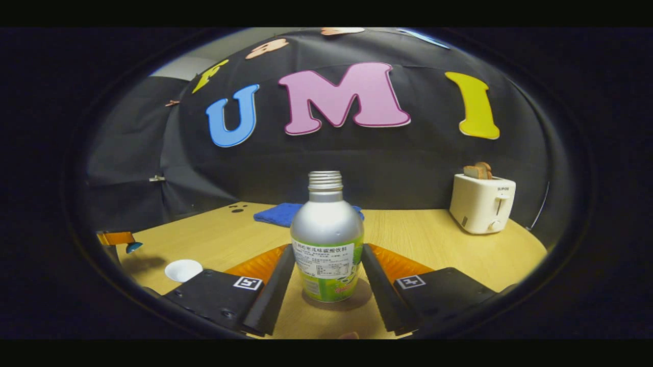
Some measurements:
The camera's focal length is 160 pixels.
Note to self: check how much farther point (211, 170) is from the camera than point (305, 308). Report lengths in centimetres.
44.1
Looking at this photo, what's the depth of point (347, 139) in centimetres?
40.2
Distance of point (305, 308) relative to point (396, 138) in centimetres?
46.0
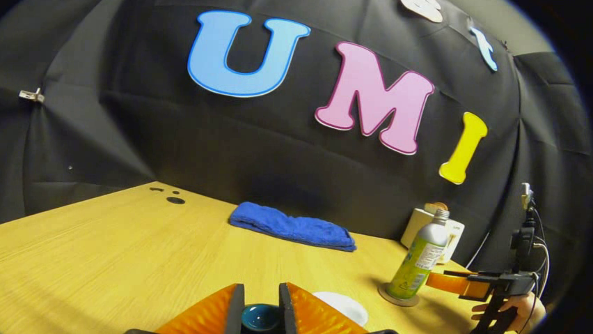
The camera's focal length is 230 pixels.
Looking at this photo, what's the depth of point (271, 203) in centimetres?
72.2
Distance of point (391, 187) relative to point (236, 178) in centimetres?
53.1
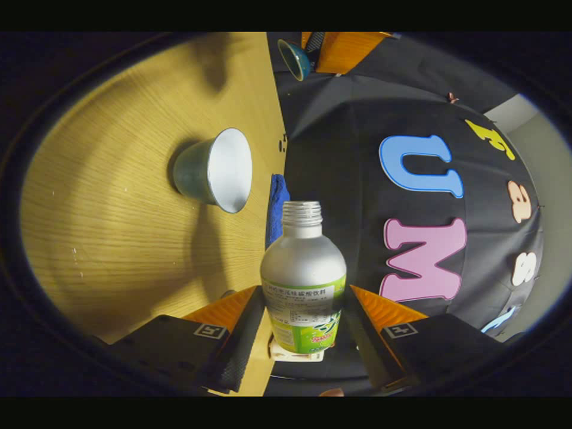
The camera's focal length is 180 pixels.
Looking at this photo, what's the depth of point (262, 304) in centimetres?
12.9
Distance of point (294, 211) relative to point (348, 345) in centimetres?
60.3
